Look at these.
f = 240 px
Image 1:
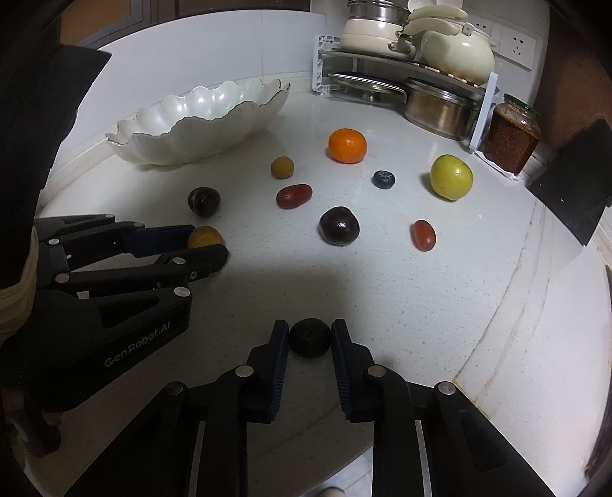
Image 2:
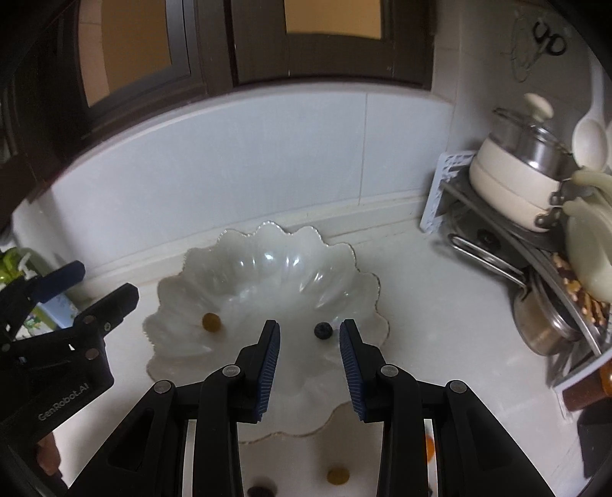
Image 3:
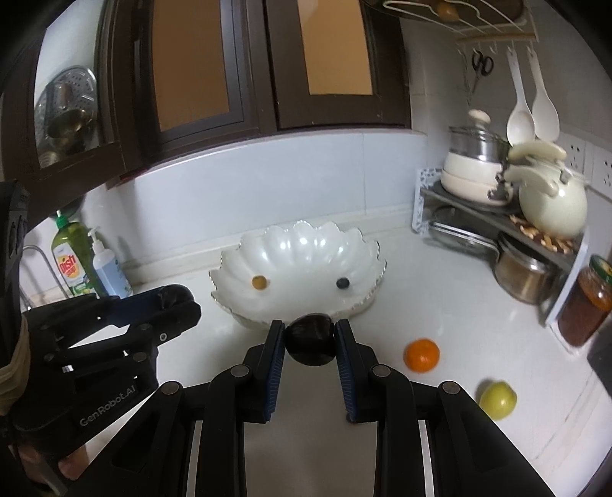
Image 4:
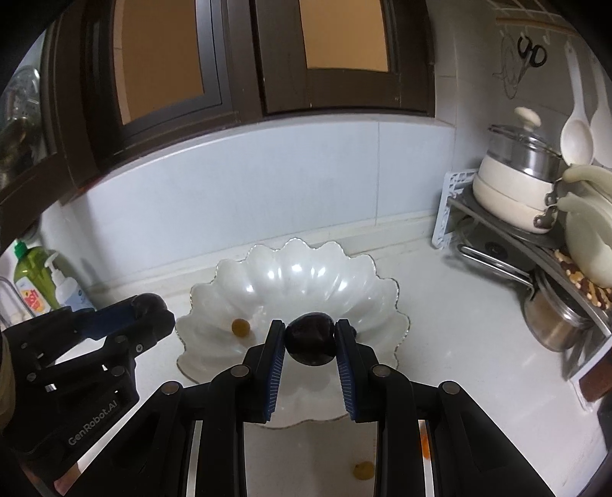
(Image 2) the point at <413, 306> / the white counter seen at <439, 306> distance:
0.045 m
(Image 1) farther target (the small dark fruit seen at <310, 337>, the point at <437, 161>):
the point at <437, 161>
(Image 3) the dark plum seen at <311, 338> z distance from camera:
0.108 m
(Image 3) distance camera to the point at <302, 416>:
0.224 m
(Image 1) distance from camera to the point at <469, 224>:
0.195 m
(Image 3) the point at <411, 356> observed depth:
0.248 m
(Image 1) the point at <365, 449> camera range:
0.088 m
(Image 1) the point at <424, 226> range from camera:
0.168 m
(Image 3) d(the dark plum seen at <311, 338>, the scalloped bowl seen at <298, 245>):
0.381 m
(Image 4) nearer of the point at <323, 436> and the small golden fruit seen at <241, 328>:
the point at <323, 436>
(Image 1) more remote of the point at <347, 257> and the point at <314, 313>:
the point at <347, 257>
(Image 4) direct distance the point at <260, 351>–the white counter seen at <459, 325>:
0.324 m
